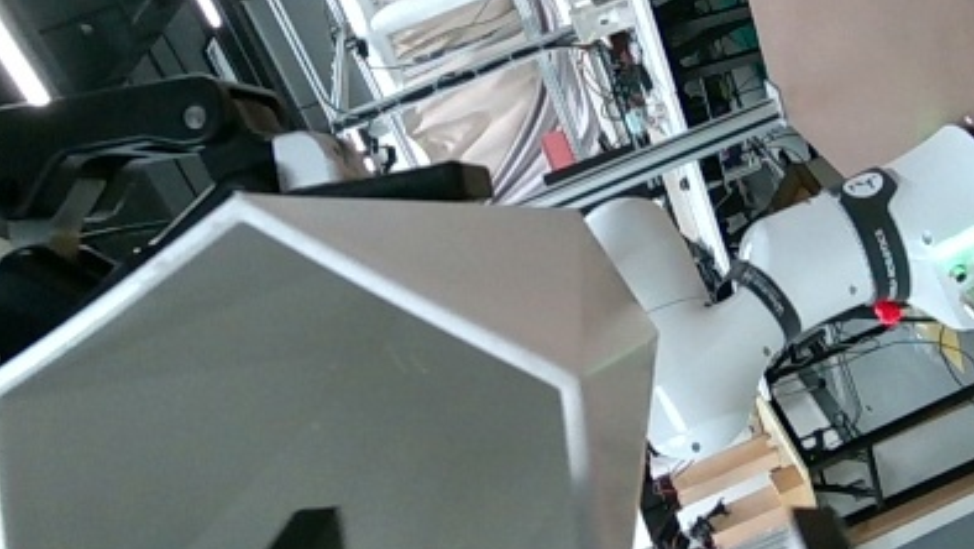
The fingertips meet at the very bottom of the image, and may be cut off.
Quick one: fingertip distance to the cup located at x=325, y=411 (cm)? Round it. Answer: I estimate 5 cm.
